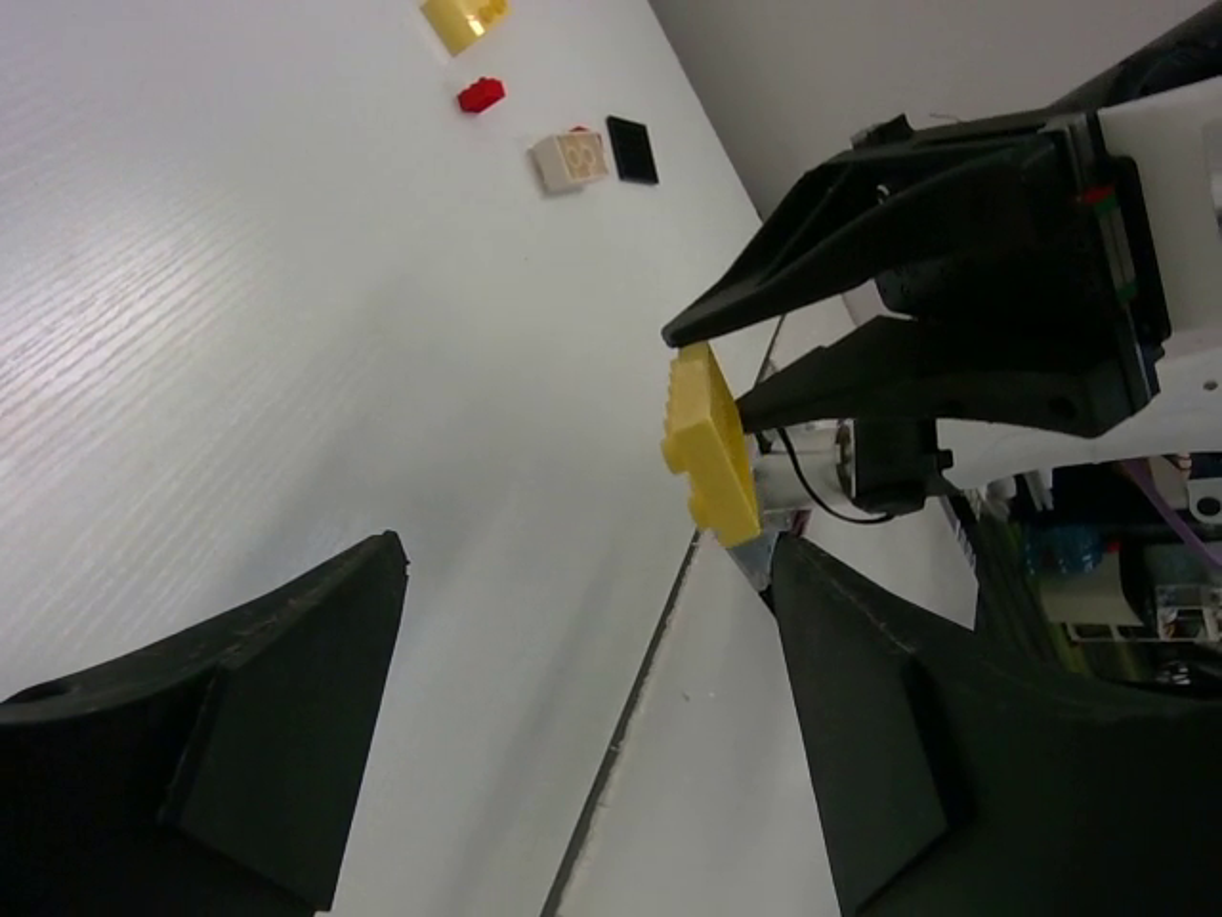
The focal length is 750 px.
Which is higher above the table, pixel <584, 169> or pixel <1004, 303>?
Pixel <1004, 303>
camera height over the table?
Roughly 318 millimetres
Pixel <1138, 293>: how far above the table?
Roughly 310 millimetres
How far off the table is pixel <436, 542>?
Roughly 0 millimetres
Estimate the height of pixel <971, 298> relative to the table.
Roughly 268 millimetres
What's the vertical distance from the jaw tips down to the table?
Roughly 218 millimetres
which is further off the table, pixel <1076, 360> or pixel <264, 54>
Pixel <1076, 360>
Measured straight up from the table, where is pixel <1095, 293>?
Roughly 301 millimetres
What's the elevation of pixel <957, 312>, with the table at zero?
Roughly 262 millimetres
